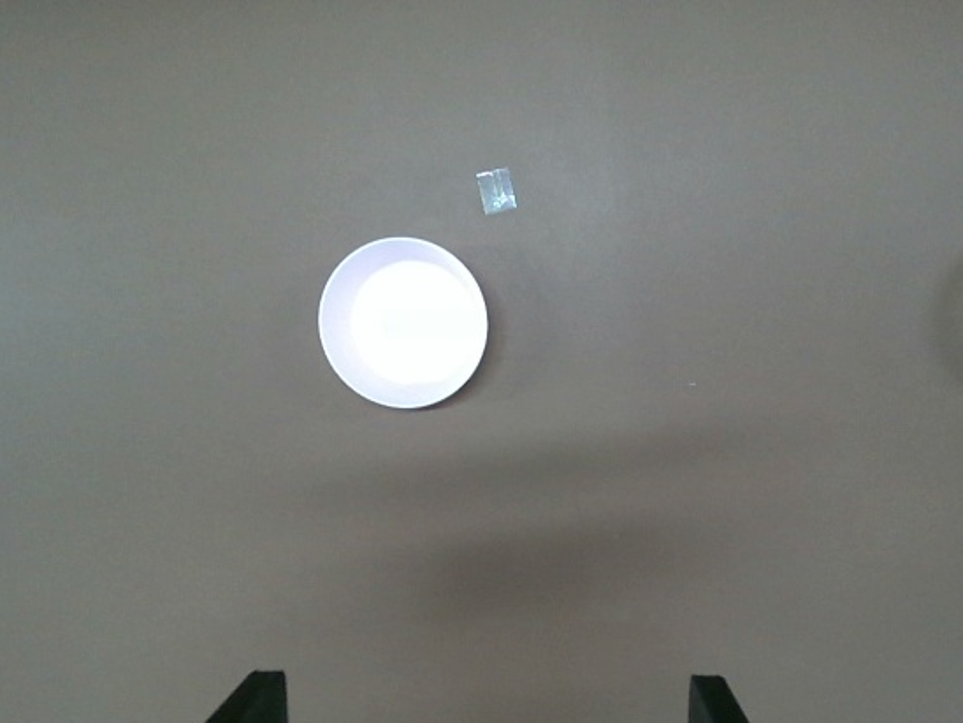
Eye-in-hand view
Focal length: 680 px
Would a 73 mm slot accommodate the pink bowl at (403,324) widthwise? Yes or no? No.
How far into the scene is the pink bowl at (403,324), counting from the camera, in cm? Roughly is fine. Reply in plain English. Measured from the camera, the pink bowl at (403,324) is 52 cm away.
